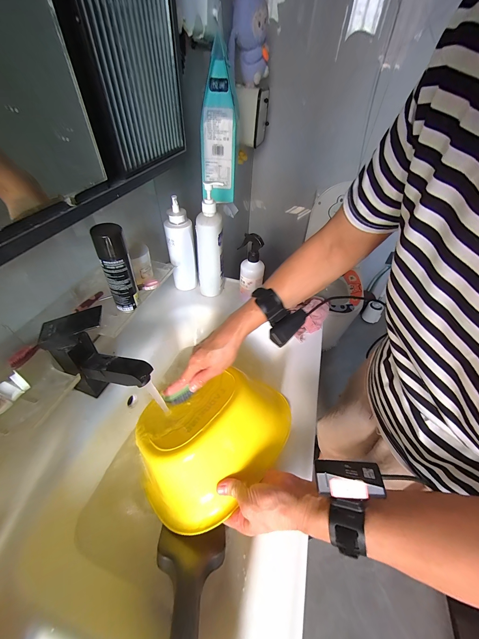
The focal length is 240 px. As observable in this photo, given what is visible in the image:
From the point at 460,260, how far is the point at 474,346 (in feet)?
0.24

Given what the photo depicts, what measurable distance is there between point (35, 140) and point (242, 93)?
0.73 m

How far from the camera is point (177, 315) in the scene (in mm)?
608

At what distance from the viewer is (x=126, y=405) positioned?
0.48 metres

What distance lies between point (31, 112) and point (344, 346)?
171.5cm

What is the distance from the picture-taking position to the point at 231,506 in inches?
13.36

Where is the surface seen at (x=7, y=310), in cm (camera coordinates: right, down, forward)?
(-33.0, -1.3, 34.9)

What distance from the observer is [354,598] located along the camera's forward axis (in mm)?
800

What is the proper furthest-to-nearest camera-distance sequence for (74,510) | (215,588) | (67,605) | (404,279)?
1. (74,510)
2. (215,588)
3. (67,605)
4. (404,279)

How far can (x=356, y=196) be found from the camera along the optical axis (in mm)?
297

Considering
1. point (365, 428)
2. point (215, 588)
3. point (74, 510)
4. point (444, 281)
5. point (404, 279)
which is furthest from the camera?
point (365, 428)

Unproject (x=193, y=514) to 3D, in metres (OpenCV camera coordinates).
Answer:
(-0.063, 0.271, 0.339)

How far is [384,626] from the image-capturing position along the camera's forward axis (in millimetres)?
769

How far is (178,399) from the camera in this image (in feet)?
1.43

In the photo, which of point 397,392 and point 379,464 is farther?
point 379,464

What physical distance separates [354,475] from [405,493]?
0.06 meters

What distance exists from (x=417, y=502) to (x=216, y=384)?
0.975 ft

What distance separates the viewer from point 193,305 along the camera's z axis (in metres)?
0.63

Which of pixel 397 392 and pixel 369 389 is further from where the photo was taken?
pixel 369 389

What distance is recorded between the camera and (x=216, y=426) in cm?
35.3

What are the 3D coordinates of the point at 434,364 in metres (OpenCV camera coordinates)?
(0.197, 0.046, 0.247)

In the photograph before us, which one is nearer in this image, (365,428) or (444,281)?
(444,281)

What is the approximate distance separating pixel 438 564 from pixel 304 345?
14.98 inches
